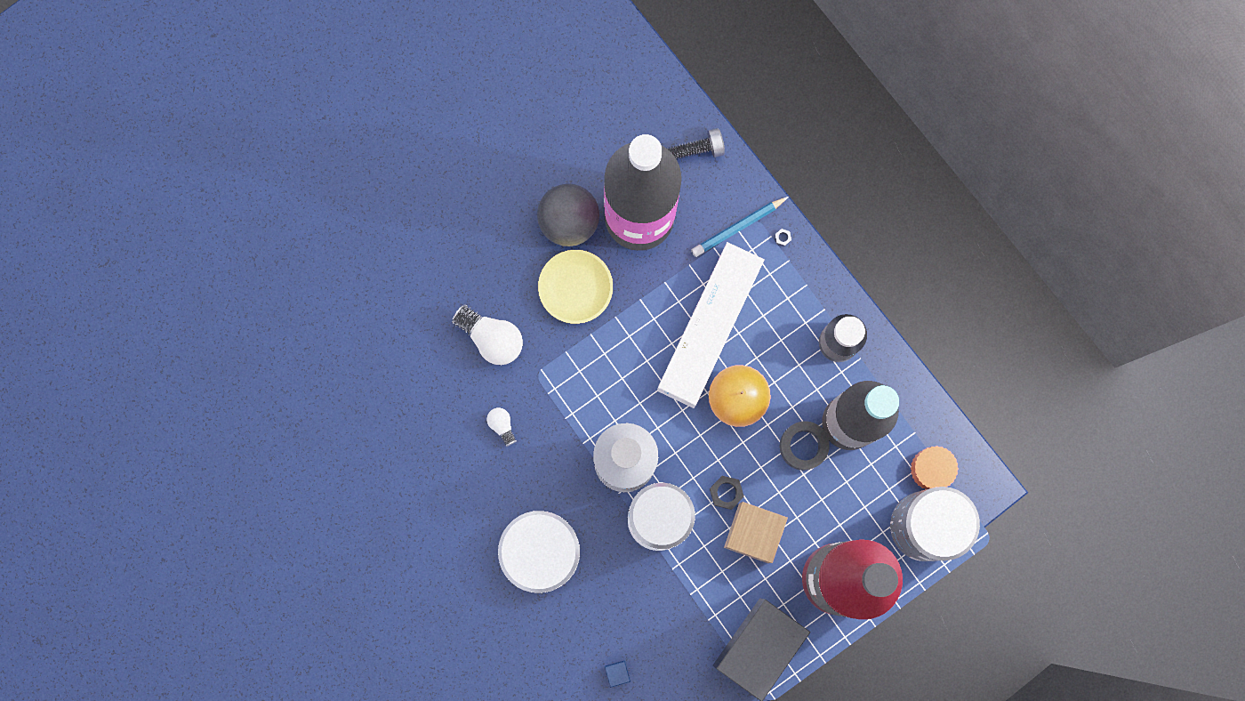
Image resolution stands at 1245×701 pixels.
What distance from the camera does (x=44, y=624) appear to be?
186.3cm

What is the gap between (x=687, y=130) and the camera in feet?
6.351

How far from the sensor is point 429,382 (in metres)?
1.899

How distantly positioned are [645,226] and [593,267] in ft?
0.456

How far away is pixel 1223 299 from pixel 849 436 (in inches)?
22.44

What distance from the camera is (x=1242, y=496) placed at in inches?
99.80

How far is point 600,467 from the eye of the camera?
178.7 centimetres

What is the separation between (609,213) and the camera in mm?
1815

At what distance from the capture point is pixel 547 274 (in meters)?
1.903

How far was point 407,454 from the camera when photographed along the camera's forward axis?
188.9cm

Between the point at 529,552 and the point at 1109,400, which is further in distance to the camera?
the point at 1109,400

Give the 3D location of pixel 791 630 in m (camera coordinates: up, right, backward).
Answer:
(-0.285, 0.172, -1.801)

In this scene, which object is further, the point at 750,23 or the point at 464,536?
the point at 750,23

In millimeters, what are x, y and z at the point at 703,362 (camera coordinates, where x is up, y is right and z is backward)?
(-13, 86, -1866)

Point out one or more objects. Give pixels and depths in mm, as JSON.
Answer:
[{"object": "can", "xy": [539, 551], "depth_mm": 1842}]

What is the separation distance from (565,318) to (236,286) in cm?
35.8

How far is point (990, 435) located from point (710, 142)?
2.758 feet
